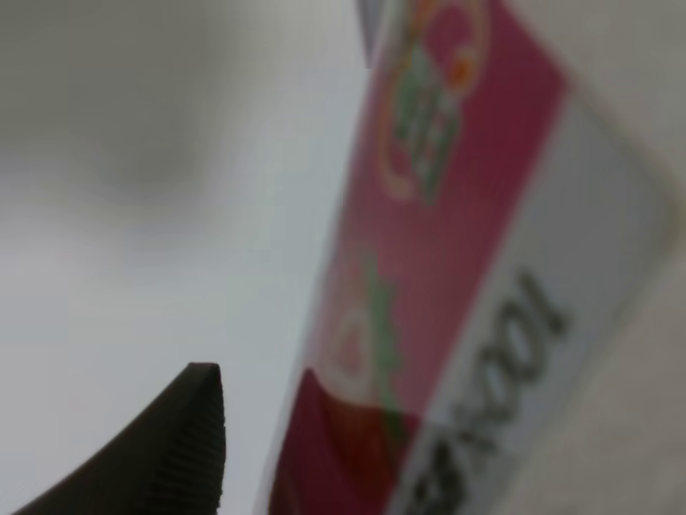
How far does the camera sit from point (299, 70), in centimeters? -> around 28.8 centimeters
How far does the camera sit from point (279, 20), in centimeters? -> around 27.8 centimeters
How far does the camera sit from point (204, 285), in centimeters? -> around 25.5 centimeters
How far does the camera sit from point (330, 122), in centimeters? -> around 30.2 centimeters
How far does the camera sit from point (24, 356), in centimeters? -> around 20.7 centimeters
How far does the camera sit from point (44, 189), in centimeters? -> around 21.0 centimeters
